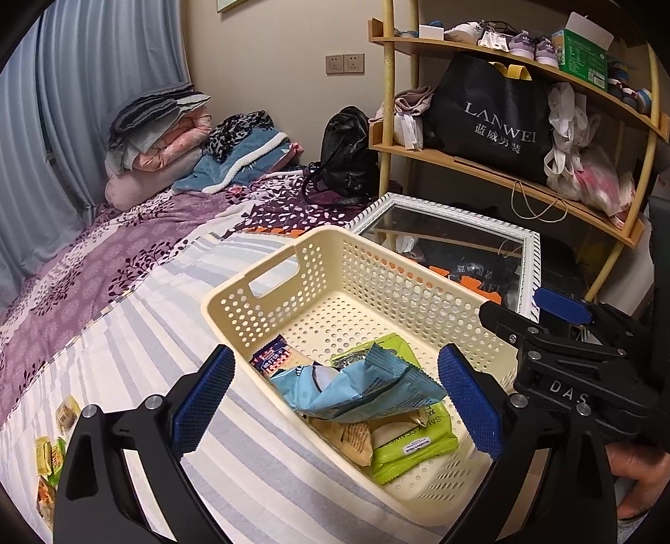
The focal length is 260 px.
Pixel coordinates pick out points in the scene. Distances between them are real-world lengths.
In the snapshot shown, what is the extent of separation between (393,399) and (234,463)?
0.190 meters

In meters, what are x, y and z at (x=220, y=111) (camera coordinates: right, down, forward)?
(-0.677, -0.949, 1.227)

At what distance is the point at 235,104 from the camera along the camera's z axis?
1.151m

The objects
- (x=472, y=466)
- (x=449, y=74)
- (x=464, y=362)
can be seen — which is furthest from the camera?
(x=449, y=74)

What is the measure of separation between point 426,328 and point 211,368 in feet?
0.821

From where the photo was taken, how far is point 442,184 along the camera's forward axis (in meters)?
0.860

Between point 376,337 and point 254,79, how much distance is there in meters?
1.330

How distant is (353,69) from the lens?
2.536 feet

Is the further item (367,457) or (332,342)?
(332,342)

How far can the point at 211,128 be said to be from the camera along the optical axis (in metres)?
1.087

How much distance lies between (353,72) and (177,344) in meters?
1.026

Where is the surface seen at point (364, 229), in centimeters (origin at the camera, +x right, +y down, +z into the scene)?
(6.1, -8.9, 54.7)

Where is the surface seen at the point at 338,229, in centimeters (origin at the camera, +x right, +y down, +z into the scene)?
(0.4, -5.2, 31.9)

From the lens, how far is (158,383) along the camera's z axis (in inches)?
10.64

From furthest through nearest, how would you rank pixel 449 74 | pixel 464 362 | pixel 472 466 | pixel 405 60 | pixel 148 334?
pixel 405 60 > pixel 449 74 > pixel 148 334 > pixel 472 466 > pixel 464 362

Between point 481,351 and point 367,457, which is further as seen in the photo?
point 481,351

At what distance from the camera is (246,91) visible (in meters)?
1.067

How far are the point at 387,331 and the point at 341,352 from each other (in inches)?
2.58

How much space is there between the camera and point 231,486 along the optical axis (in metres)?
0.179

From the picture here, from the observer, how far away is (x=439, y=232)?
522 mm

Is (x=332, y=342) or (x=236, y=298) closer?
(x=236, y=298)

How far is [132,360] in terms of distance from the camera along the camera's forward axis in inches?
11.91

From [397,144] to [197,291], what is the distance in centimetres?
60.4
